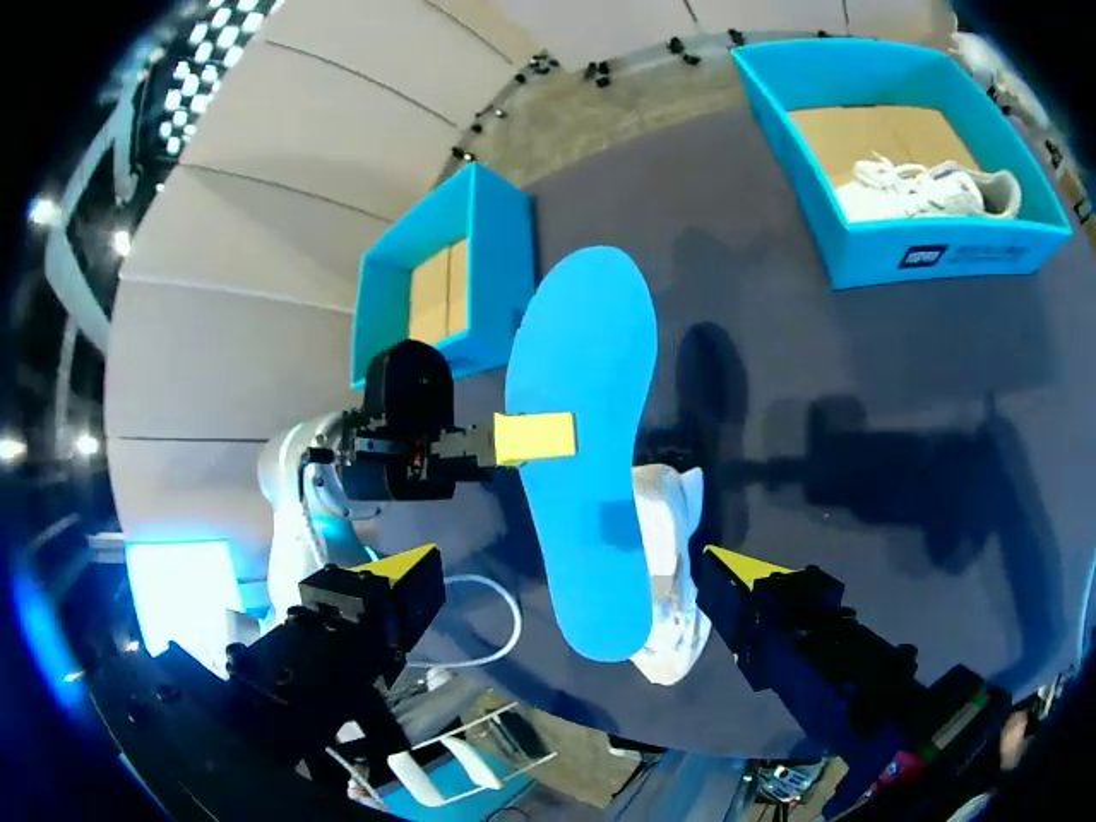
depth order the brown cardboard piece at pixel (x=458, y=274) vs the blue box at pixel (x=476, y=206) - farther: brown cardboard piece
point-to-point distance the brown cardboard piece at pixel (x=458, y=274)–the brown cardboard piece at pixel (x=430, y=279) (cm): 10
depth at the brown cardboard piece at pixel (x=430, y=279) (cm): 69
